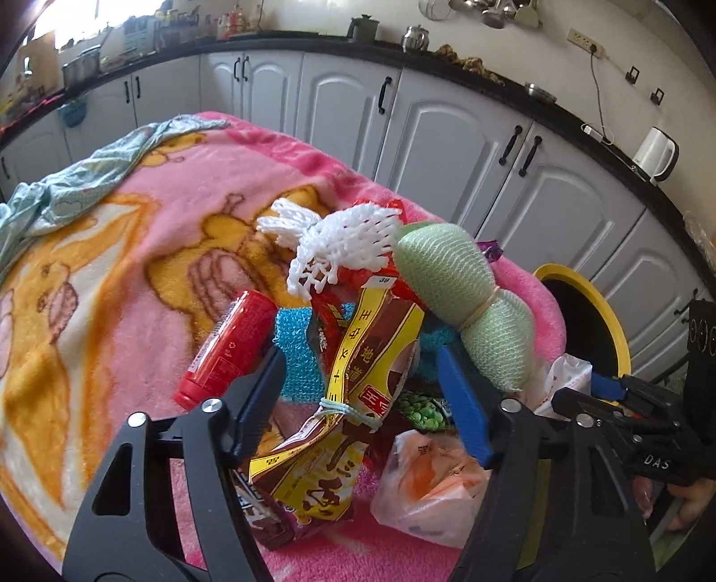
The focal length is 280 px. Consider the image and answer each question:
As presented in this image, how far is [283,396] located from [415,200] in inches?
33.33

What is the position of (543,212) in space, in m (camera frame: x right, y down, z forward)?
(0.524, -0.204, 0.632)

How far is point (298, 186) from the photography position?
30.4 centimetres

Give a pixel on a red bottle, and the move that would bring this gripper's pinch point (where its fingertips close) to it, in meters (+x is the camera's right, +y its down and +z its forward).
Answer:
(228, 349), offset (-0.077, 0.004, 0.018)

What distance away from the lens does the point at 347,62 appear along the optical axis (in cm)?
68.2

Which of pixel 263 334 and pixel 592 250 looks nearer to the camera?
pixel 263 334

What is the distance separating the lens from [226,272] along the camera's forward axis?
21.5cm

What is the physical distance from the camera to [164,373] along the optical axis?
0.15 m

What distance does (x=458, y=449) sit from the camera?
10.5cm

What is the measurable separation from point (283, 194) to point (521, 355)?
28.4cm

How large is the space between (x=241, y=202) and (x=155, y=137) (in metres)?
0.33

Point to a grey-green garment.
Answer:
[90, 175]

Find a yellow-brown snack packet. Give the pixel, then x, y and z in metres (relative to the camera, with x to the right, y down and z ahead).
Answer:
[376,349], at (0.008, 0.031, 0.128)

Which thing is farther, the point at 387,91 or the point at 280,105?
the point at 280,105

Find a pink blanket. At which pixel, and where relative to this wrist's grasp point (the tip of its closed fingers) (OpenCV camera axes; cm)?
(148, 215), offset (-24.2, -11.5, 11.2)

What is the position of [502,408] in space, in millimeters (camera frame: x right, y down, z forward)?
(45, 38, 71)

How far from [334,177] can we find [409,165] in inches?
22.87

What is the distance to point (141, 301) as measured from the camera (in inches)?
7.01

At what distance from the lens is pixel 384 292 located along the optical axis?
5.67 inches

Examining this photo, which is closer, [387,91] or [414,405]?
[414,405]

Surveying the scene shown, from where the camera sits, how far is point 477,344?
0.508 feet
